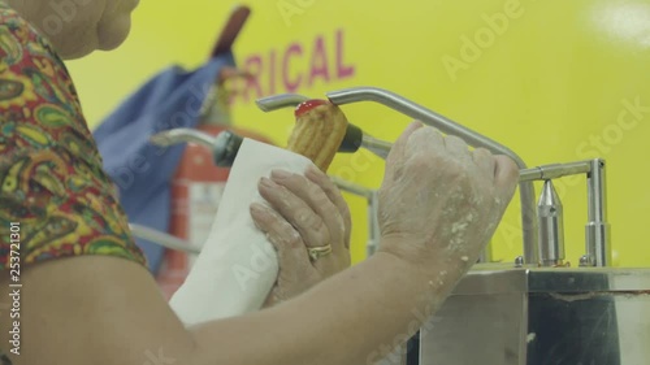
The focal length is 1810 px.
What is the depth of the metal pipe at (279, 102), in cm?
137.0
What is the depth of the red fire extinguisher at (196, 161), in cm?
228.0
